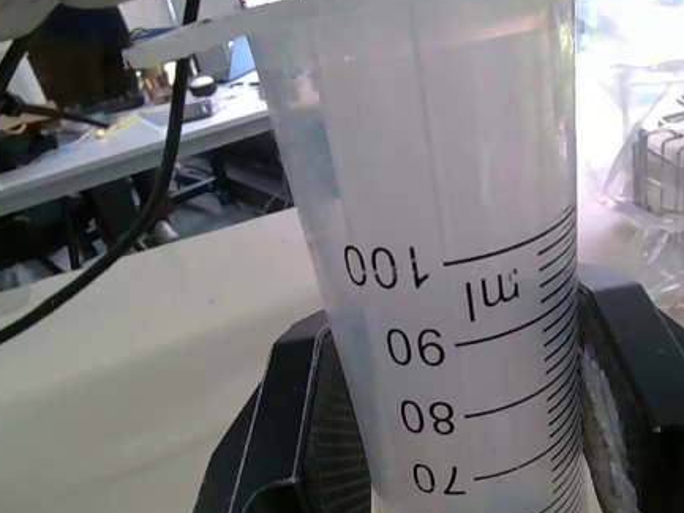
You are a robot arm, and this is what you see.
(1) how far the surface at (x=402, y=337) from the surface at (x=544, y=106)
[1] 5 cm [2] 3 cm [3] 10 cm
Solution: 2
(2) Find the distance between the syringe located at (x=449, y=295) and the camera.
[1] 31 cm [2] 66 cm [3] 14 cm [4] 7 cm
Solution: 4
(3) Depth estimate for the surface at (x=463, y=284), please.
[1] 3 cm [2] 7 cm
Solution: 2
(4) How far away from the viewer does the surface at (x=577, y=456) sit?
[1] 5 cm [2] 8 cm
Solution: 2
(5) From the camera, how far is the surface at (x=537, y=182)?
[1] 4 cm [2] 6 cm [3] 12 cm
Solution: 2
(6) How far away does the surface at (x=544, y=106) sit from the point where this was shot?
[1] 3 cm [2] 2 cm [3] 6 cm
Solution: 3
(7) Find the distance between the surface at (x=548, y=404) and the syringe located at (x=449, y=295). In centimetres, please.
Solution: 2 cm
